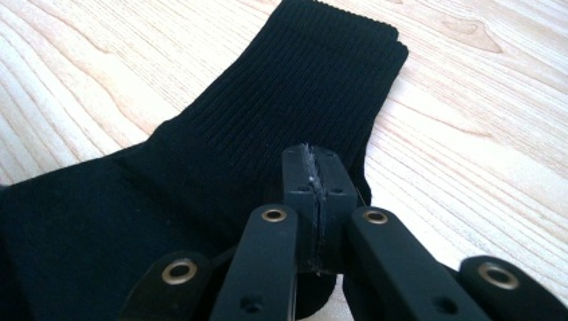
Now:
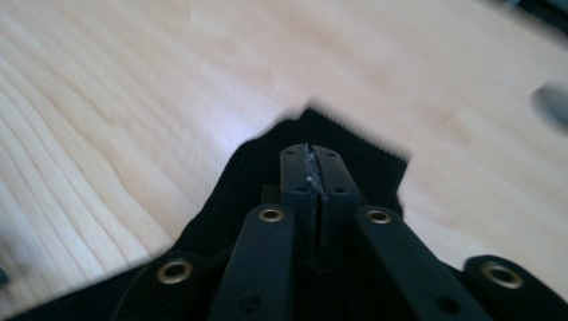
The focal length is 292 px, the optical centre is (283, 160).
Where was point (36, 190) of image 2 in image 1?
[32, 119]
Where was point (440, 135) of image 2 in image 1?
[468, 44]
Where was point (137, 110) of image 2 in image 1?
[131, 38]
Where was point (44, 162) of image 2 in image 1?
[39, 92]
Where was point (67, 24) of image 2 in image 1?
out of view
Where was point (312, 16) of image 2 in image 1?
out of view
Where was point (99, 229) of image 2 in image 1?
[97, 152]
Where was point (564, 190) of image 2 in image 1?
out of view
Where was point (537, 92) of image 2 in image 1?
out of view
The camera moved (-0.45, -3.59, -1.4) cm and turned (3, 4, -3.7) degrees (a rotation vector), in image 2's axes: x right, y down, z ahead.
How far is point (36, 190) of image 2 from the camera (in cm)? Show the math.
In image 1: (32, 119)
Lens distortion: small
Corrected for the turn = (32, 119) rotated by (-3, -4, 3.7) degrees = (-1, 115)
Shift in y = 115 - 190 = -75 px
Pixels from centre = 115 - 160 = -45 px
Depth = (focal length * move down - pixels from centre * move ahead) / shift = (292 * (-3.59) - (-45) * (-1.4)) / (-75) = (-1048.28 - 63) / (-75) = -1111.28 / (-75) = 14.8 cm
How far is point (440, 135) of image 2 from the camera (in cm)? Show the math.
In image 1: (468, 44)
Lens distortion: small
Corrected for the turn = (468, 44) rotated by (-3, -4, 3.7) degrees = (444, 76)
Shift in y = 76 - 135 = -59 px
Pixels from centre = 76 - 160 = -84 px
Depth = (focal length * move down - pixels from centre * move ahead) / shift = (292 * (-3.59) - (-84) * (-1.4)) / (-59) = (-1048.28 - 117.6) / (-59) = -1165.88 / (-59) = 19.8 cm
